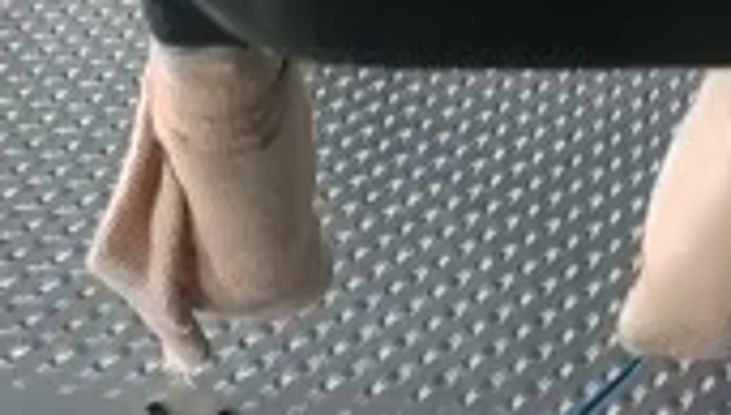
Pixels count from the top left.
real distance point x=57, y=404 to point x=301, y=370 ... 105mm
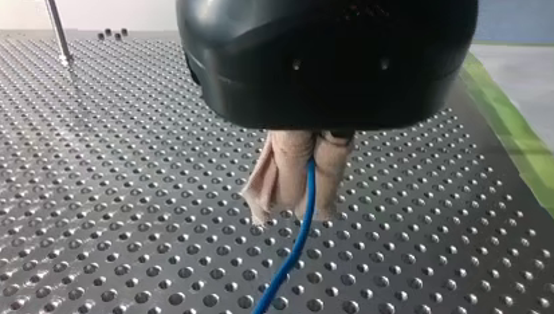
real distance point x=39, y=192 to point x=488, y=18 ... 843mm
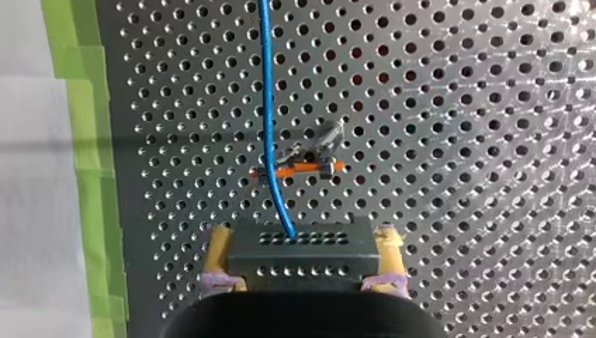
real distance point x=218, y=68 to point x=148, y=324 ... 243mm
